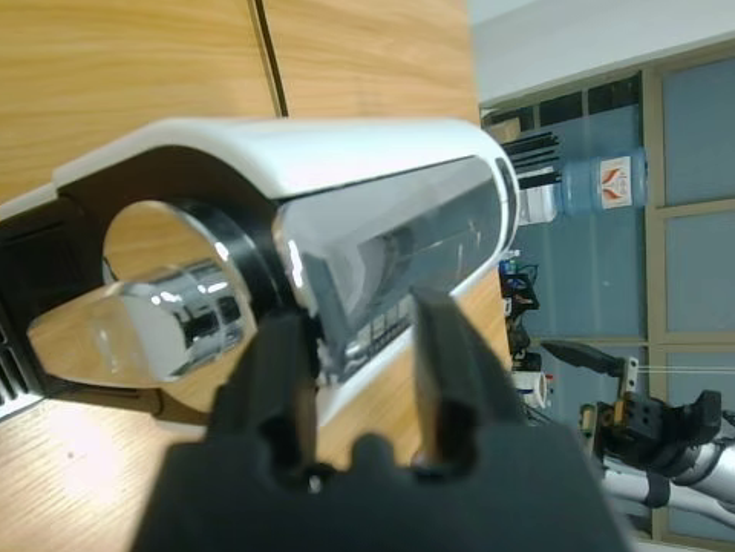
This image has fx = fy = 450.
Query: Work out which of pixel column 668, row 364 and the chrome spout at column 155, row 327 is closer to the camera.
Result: The chrome spout at column 155, row 327, by the look of it.
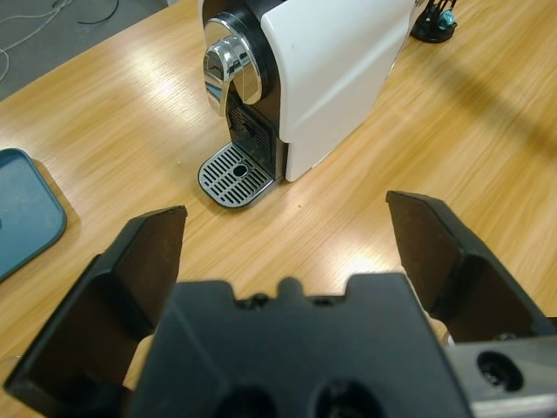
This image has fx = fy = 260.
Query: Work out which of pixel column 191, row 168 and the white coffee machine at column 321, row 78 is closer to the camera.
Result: The white coffee machine at column 321, row 78, by the look of it.
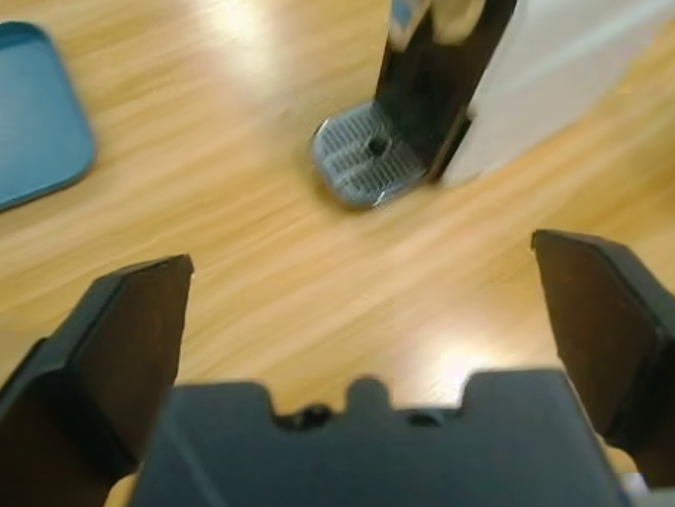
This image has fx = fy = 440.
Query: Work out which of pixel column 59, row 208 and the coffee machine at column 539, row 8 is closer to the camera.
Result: The coffee machine at column 539, row 8, by the look of it.
